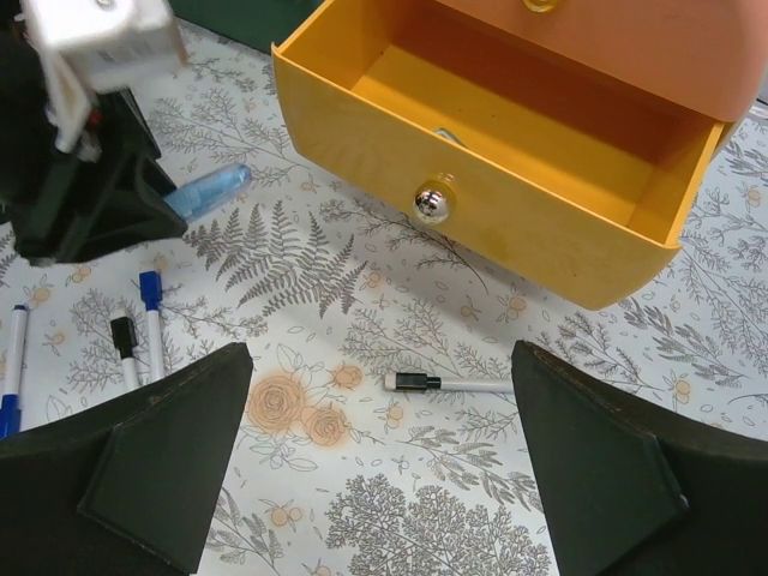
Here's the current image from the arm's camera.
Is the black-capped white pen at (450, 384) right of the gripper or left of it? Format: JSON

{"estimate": "right"}

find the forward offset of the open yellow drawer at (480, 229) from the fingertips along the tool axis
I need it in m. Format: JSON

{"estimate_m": 0.118}

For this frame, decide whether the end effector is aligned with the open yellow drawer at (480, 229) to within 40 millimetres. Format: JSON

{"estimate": false}

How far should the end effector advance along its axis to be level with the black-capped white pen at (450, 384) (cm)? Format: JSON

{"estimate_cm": 9.1}

